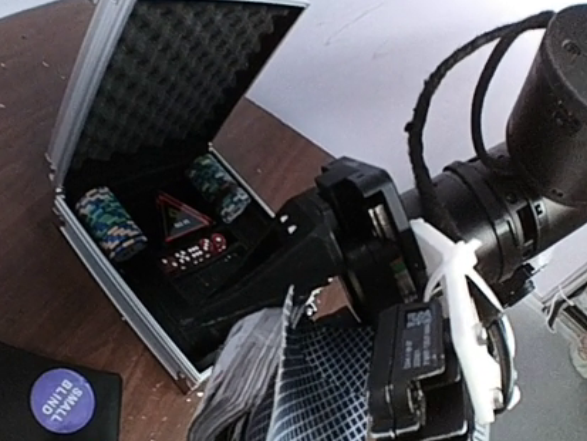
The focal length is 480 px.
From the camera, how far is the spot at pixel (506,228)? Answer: 18.9 cm
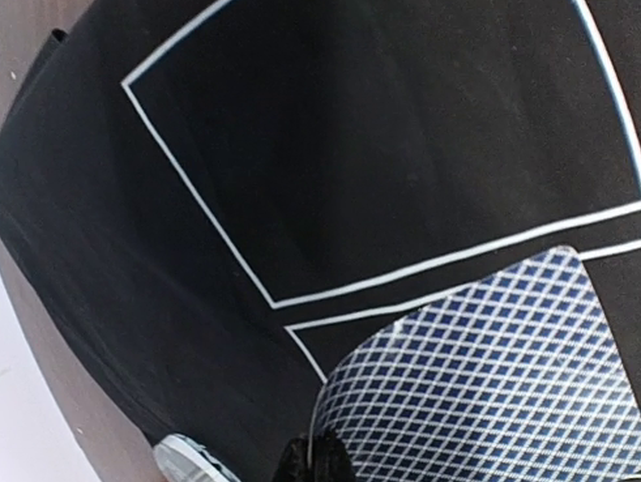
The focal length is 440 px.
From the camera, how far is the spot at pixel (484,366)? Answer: 9.1 cm
